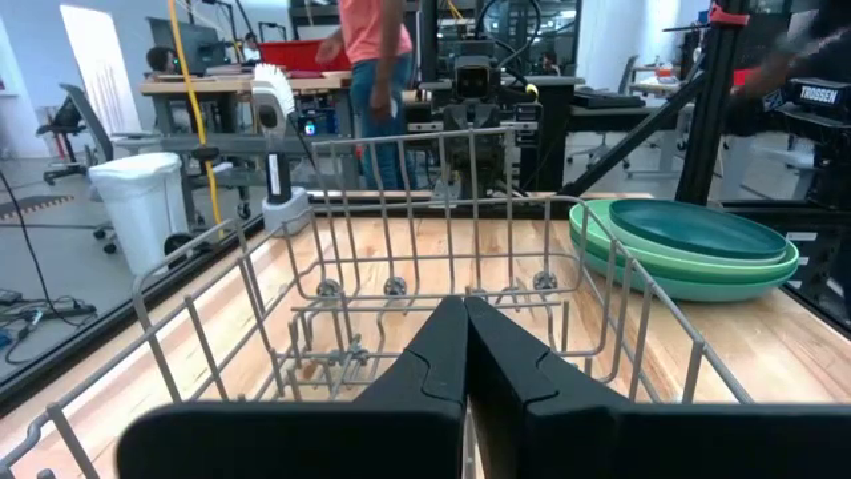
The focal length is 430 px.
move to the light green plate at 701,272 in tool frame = 26.6 centimeters to the right, 12.0 centimeters down and 30.4 centimeters forward
